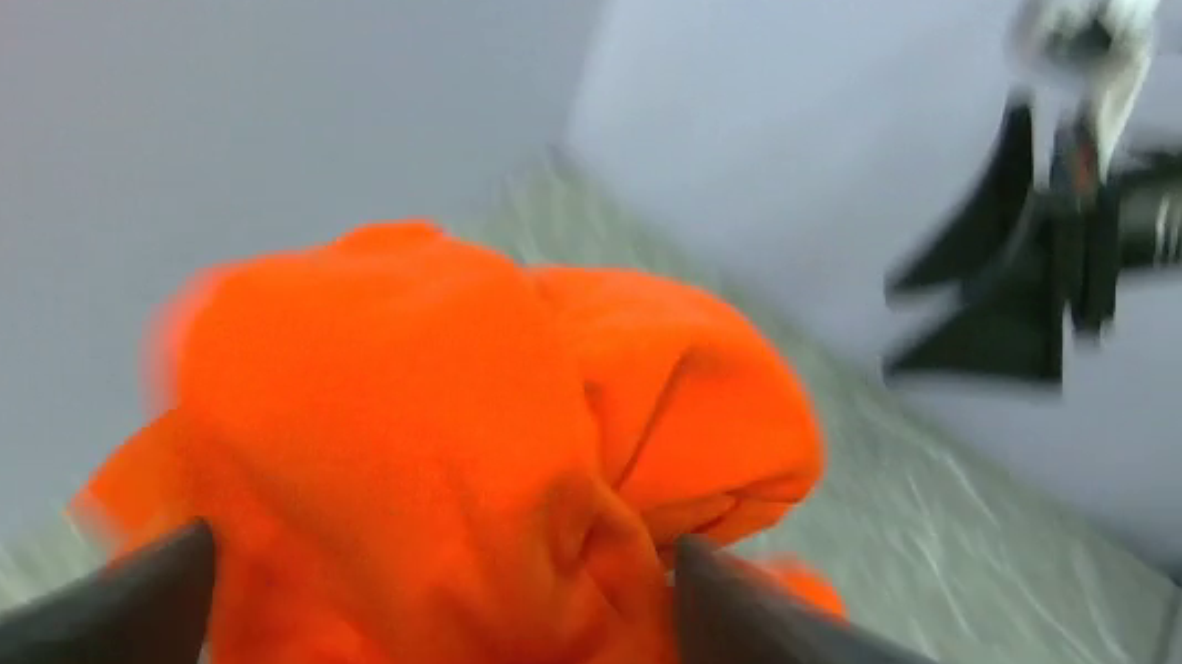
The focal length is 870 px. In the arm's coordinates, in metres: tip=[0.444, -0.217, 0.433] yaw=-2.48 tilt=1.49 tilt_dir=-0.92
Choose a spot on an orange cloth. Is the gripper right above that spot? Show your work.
Orange cloth: pixel (446, 450)
Going straight down, the gripper lands at: (440, 553)
Gap right in the picture ≈ -0.004 m
Gap up in the picture ≈ 0.004 m
Picture right, in the arm's axes = (cos(yaw), sin(yaw)) = (cos(-2.48), sin(-2.48)) = (-0.789, -0.614)
Picture up, in the arm's axes = (-sin(yaw), cos(yaw)) = (0.614, -0.789)
Move = gap right × picture right + gap up × picture up = -0.004 × (-0.789, -0.614) + 0.004 × (0.614, -0.789) = (0.006, -0.001) m
Target = tip + move = (0.444, -0.217) + (0.006, -0.001) = (0.450, -0.218) m
Distance to move = √(0.006² + (-0.001)²) = 0.006 m
Lined up (within 0.02 m)? 0.006 < 0.02, so yes
